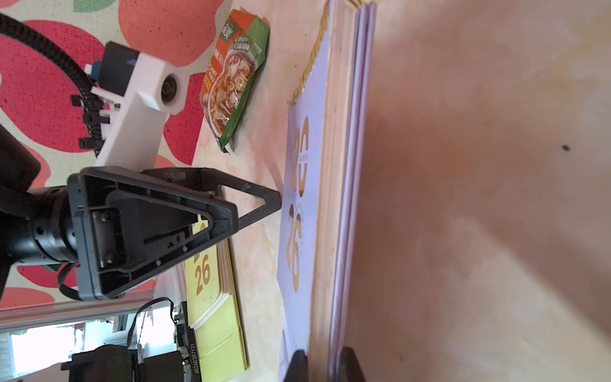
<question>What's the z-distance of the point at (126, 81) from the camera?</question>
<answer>Along the camera's viewing axis, the point at (126, 81) is 179mm out.</answer>
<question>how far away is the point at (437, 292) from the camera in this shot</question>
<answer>The distance between the lens and the point at (437, 292) is 133mm.</answer>
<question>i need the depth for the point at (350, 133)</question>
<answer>Judging by eye, the point at (350, 133) is 74mm from the camera.</answer>
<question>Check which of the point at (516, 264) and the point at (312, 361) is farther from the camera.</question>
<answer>Between the point at (312, 361) and the point at (516, 264), the one that lies farther from the camera is the point at (516, 264).</answer>
